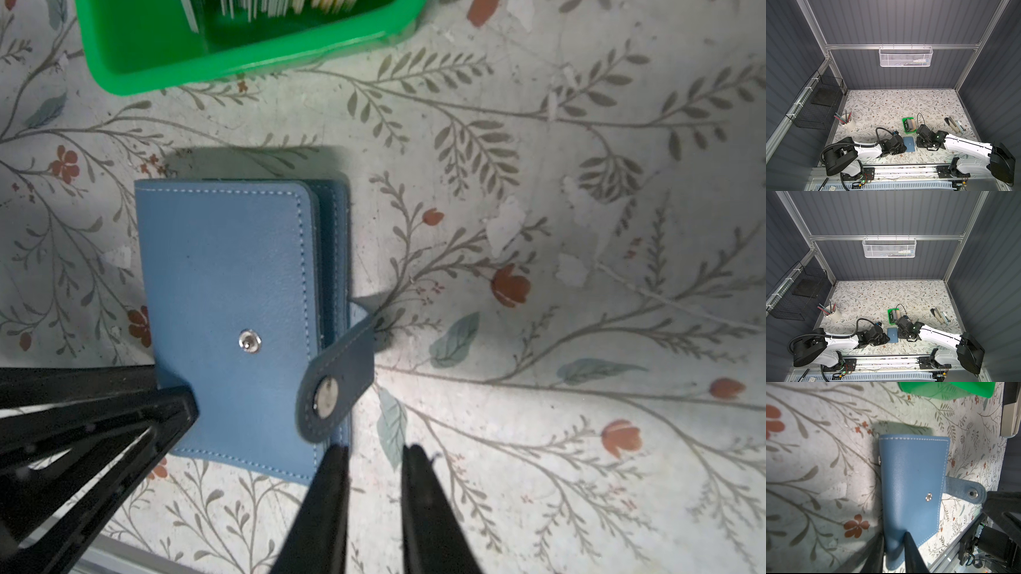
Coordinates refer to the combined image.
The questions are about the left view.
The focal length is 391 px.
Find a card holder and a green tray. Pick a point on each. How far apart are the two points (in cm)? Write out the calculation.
Card holder: at (231, 314), depth ≈ 13.7 cm
Green tray: at (127, 24), depth ≈ 11.3 cm
Offset across the image ≈ 8.5 cm
Depth offset = 13.7 − 11.3 = 2.4 cm
Total distance = √(offset across the image² + depth offset²) = √(8.5² + 2.4²) = 8.8 cm
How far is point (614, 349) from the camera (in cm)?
12.2
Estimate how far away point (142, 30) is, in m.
0.117
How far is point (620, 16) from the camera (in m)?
0.108
